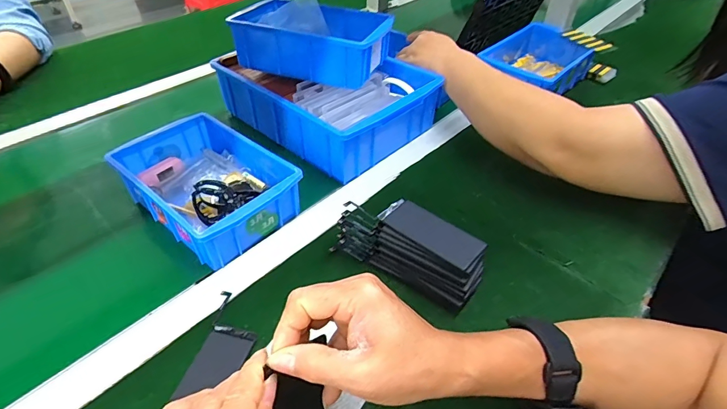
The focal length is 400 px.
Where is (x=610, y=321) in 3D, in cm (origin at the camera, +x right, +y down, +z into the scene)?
(18.7, 8.8, 30.6)

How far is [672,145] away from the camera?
0.391 meters

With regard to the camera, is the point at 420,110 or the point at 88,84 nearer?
the point at 420,110

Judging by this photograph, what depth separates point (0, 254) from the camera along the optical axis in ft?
3.077

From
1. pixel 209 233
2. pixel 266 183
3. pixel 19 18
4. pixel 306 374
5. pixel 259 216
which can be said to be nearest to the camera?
pixel 306 374

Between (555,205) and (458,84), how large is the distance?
0.210m

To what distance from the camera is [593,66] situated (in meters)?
0.768

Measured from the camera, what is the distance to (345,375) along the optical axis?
8.85 inches

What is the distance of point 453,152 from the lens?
543 millimetres

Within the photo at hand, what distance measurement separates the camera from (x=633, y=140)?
1.343 ft

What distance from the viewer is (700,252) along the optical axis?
1.547 ft

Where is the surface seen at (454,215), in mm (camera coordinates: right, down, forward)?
(108, 13, 485)

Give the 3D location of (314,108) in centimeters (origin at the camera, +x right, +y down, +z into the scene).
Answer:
(-6.2, -12.1, 50.9)

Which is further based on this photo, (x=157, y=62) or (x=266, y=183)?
(x=157, y=62)

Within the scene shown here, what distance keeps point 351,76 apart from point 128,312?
41.2 cm

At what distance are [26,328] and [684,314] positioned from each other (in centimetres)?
80.1

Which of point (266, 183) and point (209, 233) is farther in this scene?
point (266, 183)

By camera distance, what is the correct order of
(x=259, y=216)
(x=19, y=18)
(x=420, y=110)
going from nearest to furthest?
(x=259, y=216) → (x=420, y=110) → (x=19, y=18)

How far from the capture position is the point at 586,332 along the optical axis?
0.293 meters

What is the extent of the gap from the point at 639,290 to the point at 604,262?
0.040 metres

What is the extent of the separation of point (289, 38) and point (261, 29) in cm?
4.1

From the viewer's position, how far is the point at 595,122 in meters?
0.442

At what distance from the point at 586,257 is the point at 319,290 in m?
0.326
